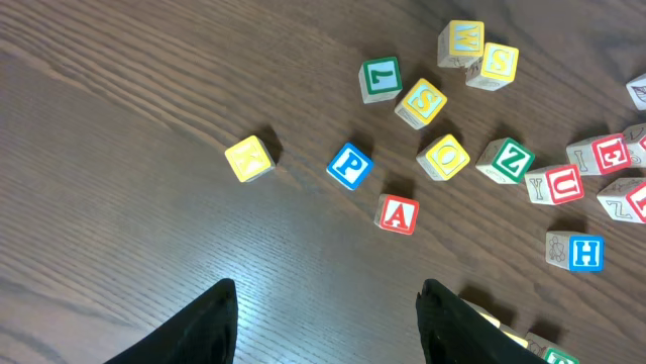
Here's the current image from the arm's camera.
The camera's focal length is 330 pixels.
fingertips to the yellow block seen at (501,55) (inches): 11.0
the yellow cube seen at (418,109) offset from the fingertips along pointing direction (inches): 8.2
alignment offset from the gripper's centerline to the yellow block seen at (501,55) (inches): right 6.0, up 1.9
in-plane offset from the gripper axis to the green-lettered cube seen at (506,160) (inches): right 6.1, down 1.4
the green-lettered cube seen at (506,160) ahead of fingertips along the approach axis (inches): 7.5
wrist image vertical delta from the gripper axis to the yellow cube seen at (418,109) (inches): up 0.2
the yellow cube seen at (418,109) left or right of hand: right
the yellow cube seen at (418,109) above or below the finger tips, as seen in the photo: above
